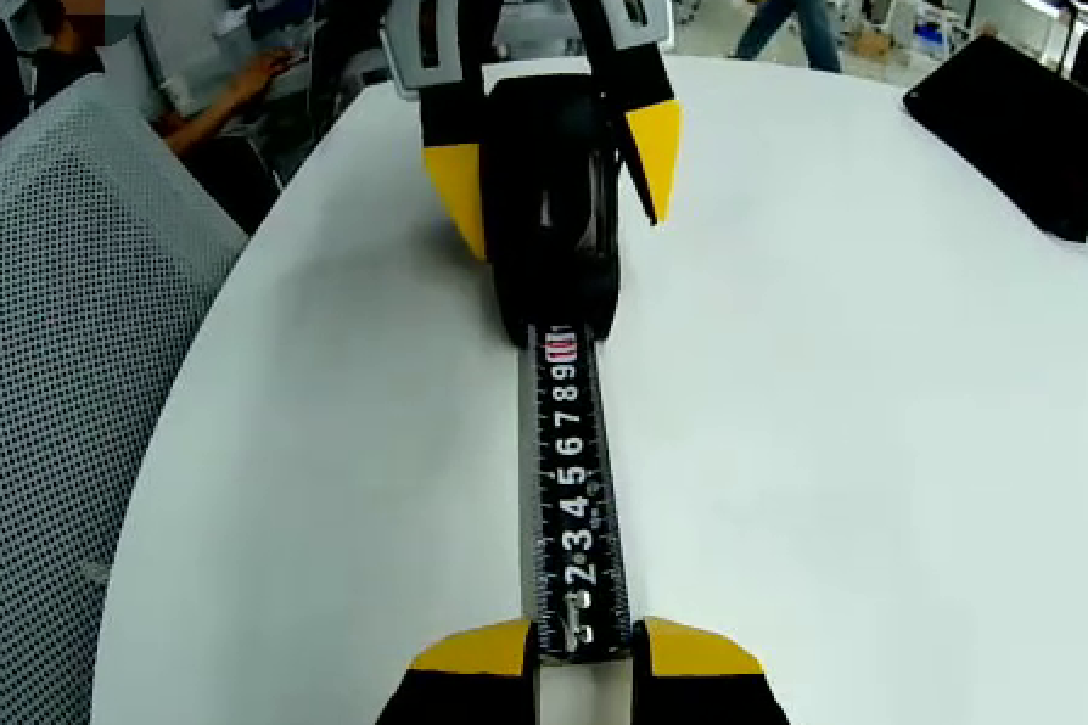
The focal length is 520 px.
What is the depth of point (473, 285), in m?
0.228
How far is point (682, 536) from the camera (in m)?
0.149
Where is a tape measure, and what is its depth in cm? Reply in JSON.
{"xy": [578, 558], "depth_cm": 13.1}
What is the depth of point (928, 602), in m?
0.126
